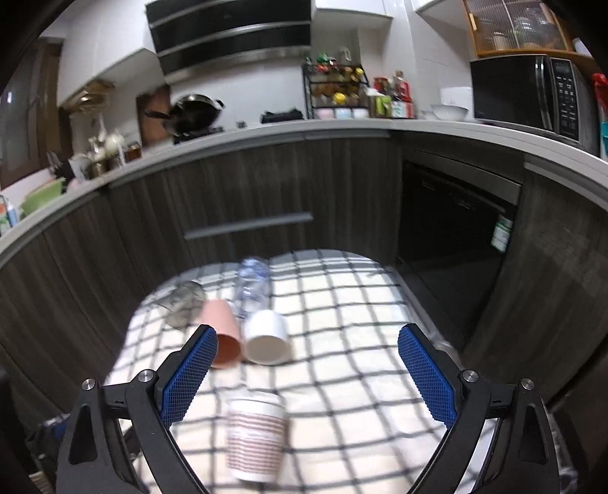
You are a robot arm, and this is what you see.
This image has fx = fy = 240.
Measure the width of the white cup seen at [265, 330] from the image. Give it in cm. Just the number.
6.2

